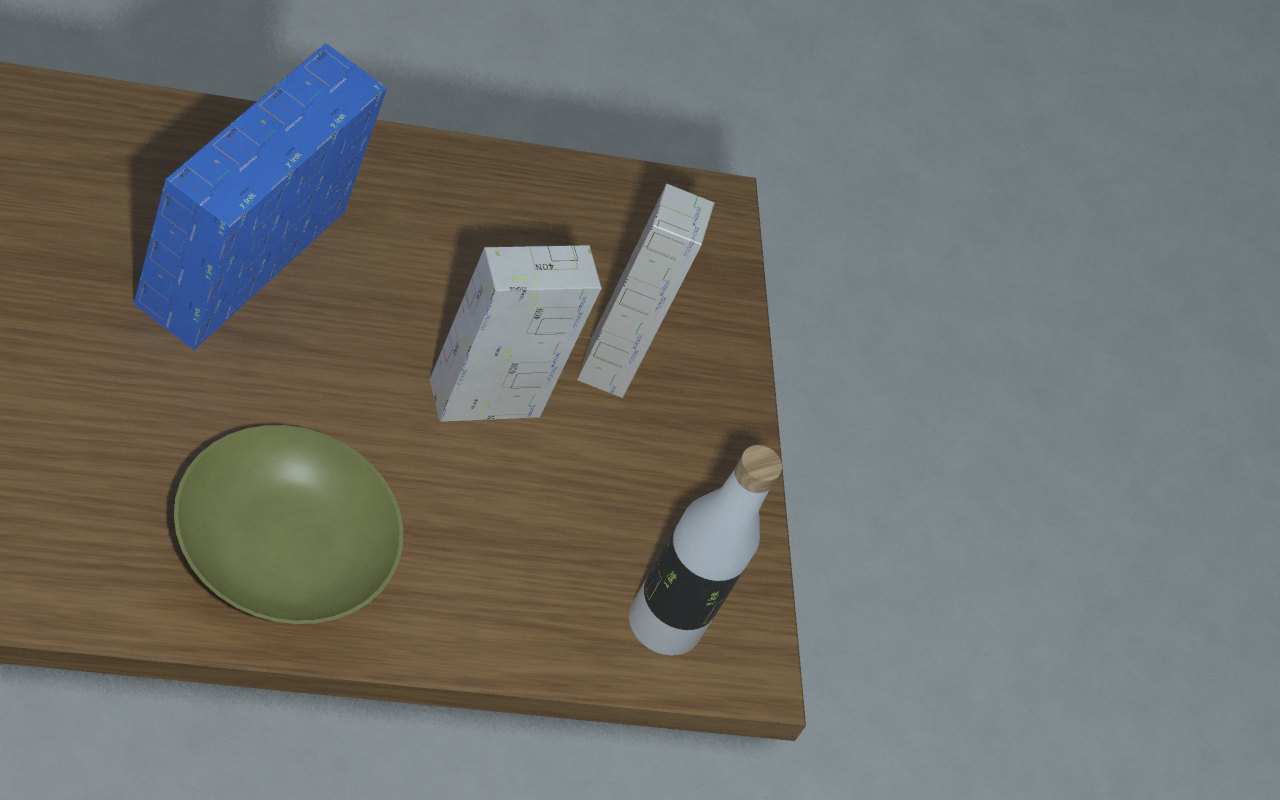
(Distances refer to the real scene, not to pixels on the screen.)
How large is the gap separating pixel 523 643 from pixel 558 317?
0.249 meters

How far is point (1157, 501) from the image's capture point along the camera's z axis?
11.096ft

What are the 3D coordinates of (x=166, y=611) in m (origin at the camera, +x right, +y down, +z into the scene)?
(-0.347, 0.155, 2.061)

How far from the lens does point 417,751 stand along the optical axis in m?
2.900

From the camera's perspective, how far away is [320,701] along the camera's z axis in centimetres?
289.9

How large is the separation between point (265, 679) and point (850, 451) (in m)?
1.333

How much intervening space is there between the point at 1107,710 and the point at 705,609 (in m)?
1.192

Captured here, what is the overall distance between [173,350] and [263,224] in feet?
0.436

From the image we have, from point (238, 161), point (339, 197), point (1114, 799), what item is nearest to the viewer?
point (238, 161)

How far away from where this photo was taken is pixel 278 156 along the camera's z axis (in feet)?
6.952

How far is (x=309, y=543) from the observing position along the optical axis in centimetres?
212.4

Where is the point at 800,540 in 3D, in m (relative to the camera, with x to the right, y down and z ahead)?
(0.182, 0.159, 3.194)

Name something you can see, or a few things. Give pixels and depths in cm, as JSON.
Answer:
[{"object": "box", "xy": [257, 195], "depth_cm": 209.3}]

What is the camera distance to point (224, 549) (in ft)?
6.889

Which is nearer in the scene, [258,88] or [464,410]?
[464,410]

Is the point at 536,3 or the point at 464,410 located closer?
the point at 464,410

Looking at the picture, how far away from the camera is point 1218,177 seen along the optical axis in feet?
12.228

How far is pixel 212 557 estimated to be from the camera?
2087 mm
